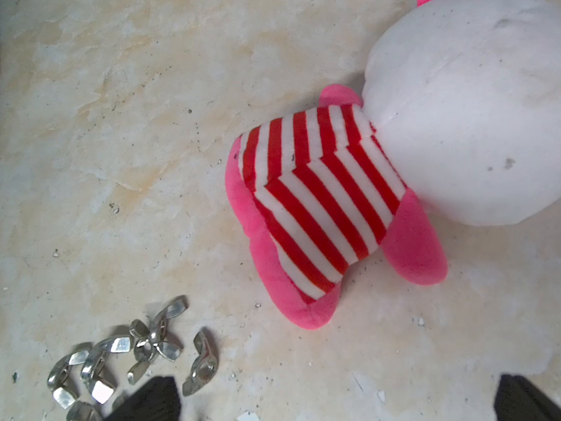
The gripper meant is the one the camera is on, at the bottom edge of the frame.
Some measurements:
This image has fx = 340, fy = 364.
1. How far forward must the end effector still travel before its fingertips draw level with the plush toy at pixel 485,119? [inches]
3.0 inches along the approach axis.
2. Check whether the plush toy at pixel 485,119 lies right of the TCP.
yes
